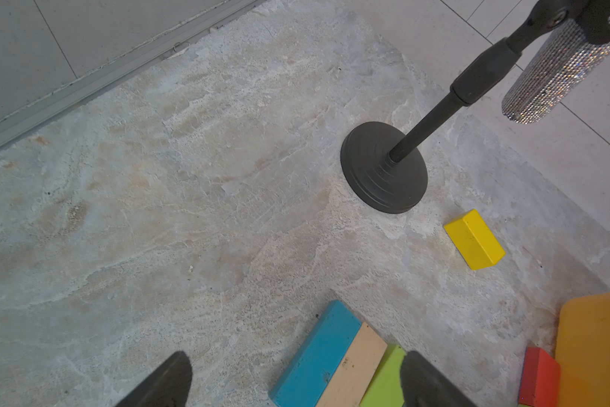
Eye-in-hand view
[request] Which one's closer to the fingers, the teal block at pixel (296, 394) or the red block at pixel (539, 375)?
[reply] The teal block is the nearer one.
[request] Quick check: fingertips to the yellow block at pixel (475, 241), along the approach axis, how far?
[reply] Around 16.9 centimeters forward.
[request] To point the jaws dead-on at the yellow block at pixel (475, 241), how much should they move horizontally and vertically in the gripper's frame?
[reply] It's 19.3 centimeters right and 5.8 centimeters down.
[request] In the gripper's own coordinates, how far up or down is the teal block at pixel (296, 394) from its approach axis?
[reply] The gripper should go 10.0 centimeters down.
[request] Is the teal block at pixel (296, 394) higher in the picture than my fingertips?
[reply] No.
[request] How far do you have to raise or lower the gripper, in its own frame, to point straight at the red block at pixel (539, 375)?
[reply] It's 16.0 centimeters down.
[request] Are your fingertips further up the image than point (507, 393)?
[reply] Yes.
